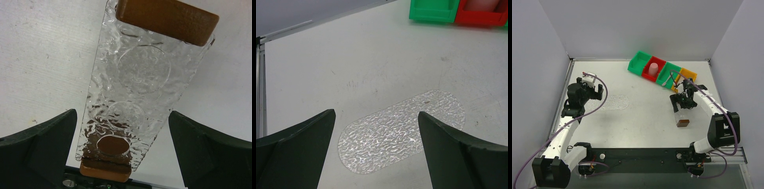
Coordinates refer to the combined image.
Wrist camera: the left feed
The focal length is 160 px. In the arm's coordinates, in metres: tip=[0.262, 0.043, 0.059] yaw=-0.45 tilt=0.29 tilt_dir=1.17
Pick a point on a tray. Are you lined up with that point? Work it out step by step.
Tray: at (135, 79)
Going straight down, the gripper lands at: (122, 113)
Gap right in the picture ≈ 0.011 m
Gap up in the picture ≈ 0.042 m
Picture right, in the arm's axes = (cos(yaw), sin(yaw)) = (cos(-0.45), sin(-0.45)) = (0.900, -0.435)
Picture up, in the arm's axes = (-sin(yaw), cos(yaw)) = (0.435, 0.900)
Move = gap right × picture right + gap up × picture up = 0.011 × (0.900, -0.435) + 0.042 × (0.435, 0.900) = (0.028, 0.033) m
New position = tip + move = (0.262, 0.043) + (0.028, 0.033) = (0.290, 0.076) m
Length of the move = √(0.028² + 0.033²) = 0.043 m
Lined up (within 0.02 m)? 0.043 ≥ 0.02, so no
